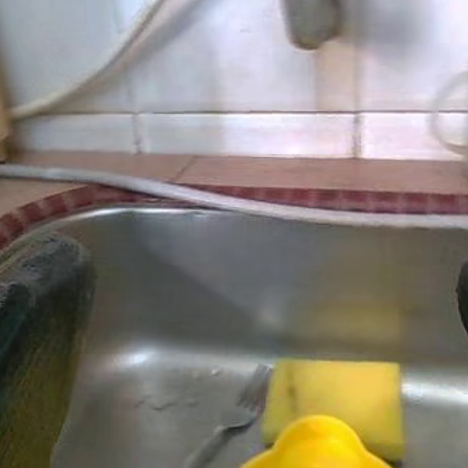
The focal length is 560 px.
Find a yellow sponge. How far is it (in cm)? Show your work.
Location: (358, 392)
Edge pixels: (266, 407), (400, 412)
Span in the image = √((400 - 266)² + (412 - 407)²) = 134 px
Physical span ≈ 9.3 cm
Depth = focal length × physical span / span in the image = 560 × 9.3 / 134 = 38.9 cm
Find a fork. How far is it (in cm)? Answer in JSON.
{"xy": [238, 417], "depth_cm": 42.3}
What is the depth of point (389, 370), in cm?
40.2
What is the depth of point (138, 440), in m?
0.417
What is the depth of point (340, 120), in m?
0.434
